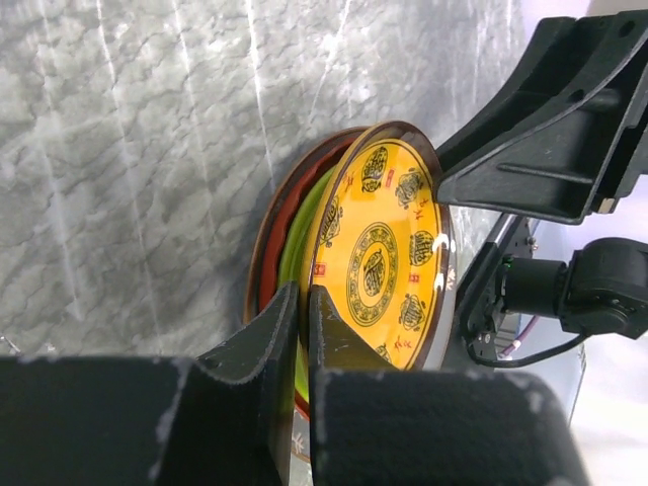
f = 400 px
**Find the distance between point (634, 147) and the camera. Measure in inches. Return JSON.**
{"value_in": 7.8}

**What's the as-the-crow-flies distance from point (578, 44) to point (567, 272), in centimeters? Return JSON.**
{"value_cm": 26.0}

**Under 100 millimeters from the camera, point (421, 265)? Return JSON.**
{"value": false}

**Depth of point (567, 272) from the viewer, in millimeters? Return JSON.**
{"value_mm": 405}

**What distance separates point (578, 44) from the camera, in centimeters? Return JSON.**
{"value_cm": 21.6}

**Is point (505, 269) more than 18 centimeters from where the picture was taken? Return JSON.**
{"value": true}

